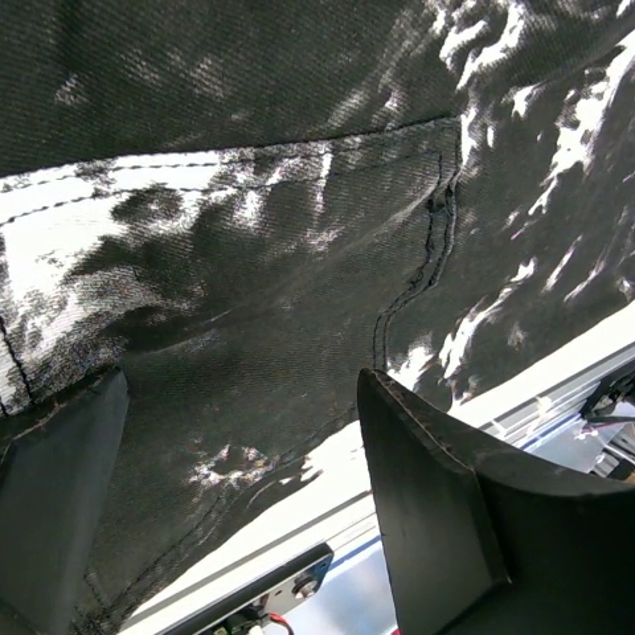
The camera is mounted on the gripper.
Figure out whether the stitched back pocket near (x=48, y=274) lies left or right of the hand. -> left
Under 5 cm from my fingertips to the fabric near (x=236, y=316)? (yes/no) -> Yes
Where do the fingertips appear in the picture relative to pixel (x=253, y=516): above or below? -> Above
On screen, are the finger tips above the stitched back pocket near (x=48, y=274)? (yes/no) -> No
